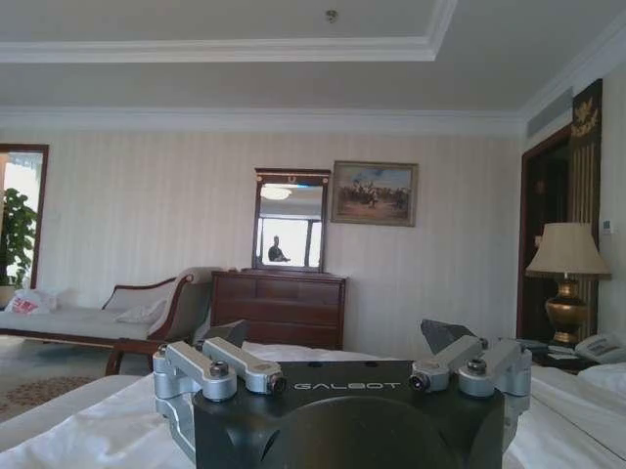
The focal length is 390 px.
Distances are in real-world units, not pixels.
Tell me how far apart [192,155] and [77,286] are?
1824mm

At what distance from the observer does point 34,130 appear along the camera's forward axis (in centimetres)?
415.8

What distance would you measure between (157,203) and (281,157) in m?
1.363

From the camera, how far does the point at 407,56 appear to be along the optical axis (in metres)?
2.772

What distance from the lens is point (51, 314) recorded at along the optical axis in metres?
3.398

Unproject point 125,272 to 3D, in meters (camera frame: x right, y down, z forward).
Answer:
(-1.945, 0.348, 3.963)

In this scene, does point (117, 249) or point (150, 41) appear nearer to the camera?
point (150, 41)

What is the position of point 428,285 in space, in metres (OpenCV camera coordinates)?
(1.080, 0.446, 3.627)

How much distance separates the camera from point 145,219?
397.5 cm

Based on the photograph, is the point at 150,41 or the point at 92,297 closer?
the point at 150,41

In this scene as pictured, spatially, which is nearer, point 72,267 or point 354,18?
point 354,18

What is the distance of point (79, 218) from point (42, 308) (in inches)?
40.64

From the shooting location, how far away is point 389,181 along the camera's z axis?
12.214 ft

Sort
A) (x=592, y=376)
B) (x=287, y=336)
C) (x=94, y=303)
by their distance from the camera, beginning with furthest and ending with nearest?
(x=94, y=303)
(x=287, y=336)
(x=592, y=376)

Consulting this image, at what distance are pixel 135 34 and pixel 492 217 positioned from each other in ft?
11.004

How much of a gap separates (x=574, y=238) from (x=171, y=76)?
319.1 centimetres

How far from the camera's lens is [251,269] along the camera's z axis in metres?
3.760

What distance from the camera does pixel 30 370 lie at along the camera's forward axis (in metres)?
3.049

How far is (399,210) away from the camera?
12.128 feet

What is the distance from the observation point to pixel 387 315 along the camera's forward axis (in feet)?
11.995

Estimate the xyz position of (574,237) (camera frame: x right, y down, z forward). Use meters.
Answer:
(1.494, -0.003, 2.192)

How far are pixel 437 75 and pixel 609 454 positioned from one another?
9.289 ft

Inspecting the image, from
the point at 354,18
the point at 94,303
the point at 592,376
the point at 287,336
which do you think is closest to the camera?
the point at 592,376
